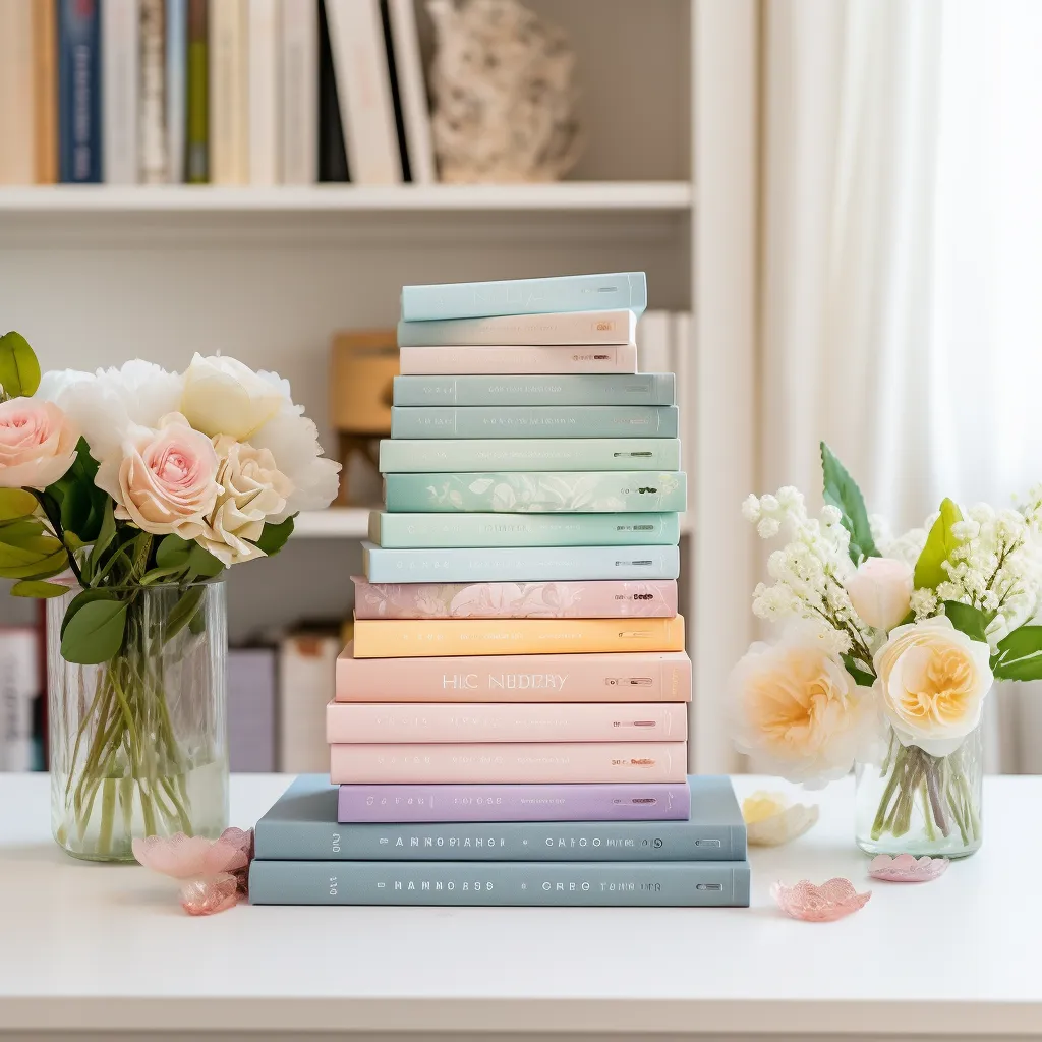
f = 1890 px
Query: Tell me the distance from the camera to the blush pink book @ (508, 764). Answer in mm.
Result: 1107
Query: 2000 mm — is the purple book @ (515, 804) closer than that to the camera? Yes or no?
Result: Yes.
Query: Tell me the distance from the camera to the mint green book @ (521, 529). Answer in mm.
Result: 1131
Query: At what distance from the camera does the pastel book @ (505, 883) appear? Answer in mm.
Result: 1086
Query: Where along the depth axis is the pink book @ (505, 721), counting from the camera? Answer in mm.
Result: 1107
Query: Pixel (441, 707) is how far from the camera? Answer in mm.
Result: 1107
